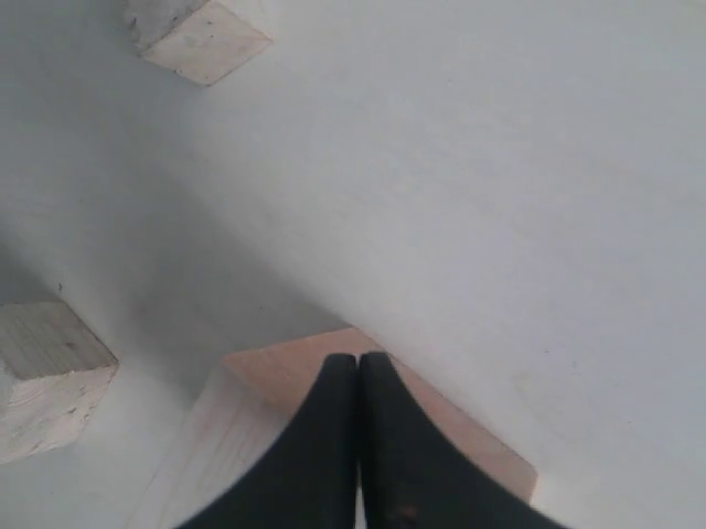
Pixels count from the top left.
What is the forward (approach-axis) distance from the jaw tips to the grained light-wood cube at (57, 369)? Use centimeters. 10.0 centimeters
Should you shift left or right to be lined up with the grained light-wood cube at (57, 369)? left
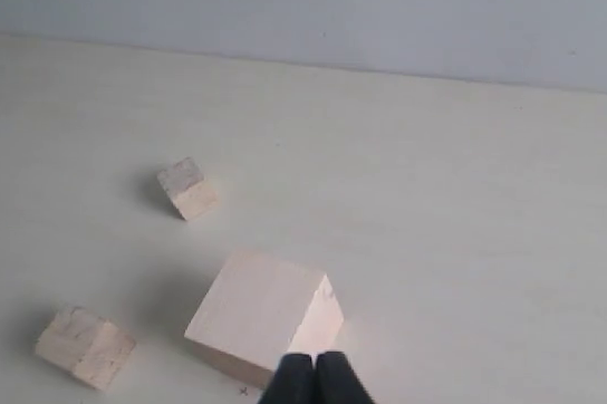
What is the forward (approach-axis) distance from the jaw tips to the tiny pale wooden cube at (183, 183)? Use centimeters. 42.3 centimeters
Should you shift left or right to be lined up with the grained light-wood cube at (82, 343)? left
